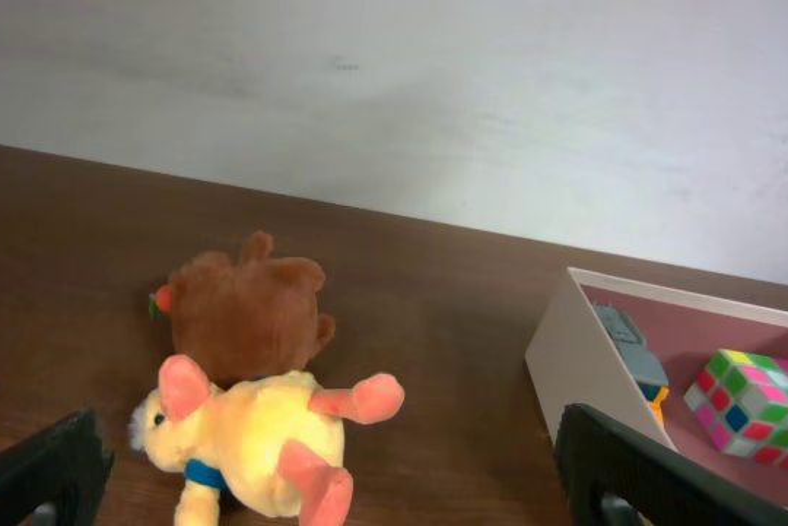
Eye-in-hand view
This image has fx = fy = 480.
<question>L/R offset to the cube at pixel (742, 396) from the tips? (Unit: inches) Reply in plain English.</question>
<answer>For the cube at pixel (742, 396): 11.5 inches right.</answer>
<question>Checking alignment with the yellow plush at pixel (253, 437): does the arm go left or right? Reply in plain English.</question>
<answer>I'd say left.</answer>
<question>What lateral correction lines the TCP up with the brown plush at pixel (250, 326)? (Unit: inches) Reply in plain English.</question>
<answer>It comes to 2.1 inches left.</answer>
<question>What's the depth to the brown plush at pixel (250, 326)? (Unit: inches) Reply in plain English.</question>
<answer>Around 11.4 inches.</answer>
<question>Along the gripper frame's vertical axis, how far is the yellow plush at pixel (253, 437) from where the gripper points? (Unit: inches) Reply in plain English.</question>
<answer>I'd say 3.8 inches down.</answer>
